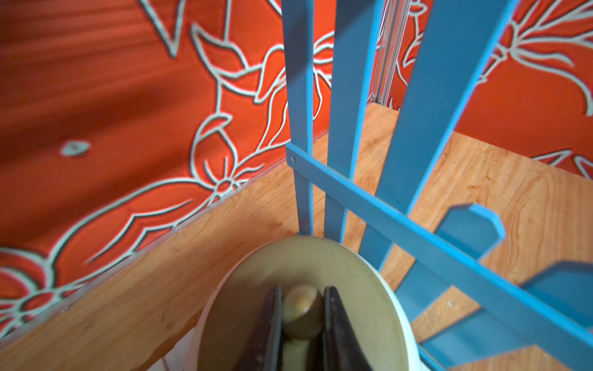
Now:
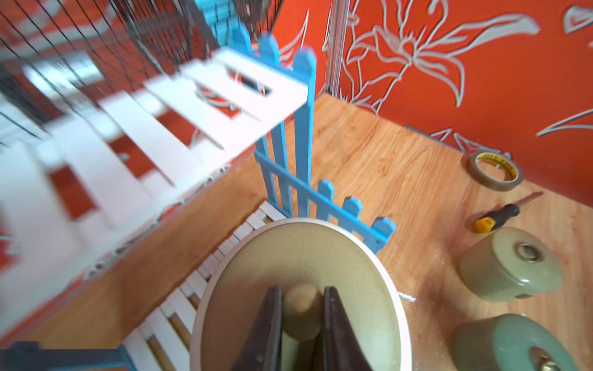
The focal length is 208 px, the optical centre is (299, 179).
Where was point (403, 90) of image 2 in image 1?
[488, 97]
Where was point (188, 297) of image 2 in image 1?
out of view
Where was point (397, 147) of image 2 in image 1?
[491, 171]
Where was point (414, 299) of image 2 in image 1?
out of view
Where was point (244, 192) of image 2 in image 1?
[263, 220]
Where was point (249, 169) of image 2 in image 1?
[273, 186]
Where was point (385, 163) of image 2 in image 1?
[479, 193]
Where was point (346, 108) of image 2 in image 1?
hidden
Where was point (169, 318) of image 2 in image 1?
out of view
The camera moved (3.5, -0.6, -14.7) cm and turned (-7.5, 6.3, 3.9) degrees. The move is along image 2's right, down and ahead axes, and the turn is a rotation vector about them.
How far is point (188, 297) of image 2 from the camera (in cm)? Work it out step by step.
Match in image 1: out of view, so can't triangulate
Estimated depth ~ 32.4 cm
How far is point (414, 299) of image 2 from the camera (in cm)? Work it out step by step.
Match in image 1: out of view, so can't triangulate
Estimated depth ~ 32.5 cm
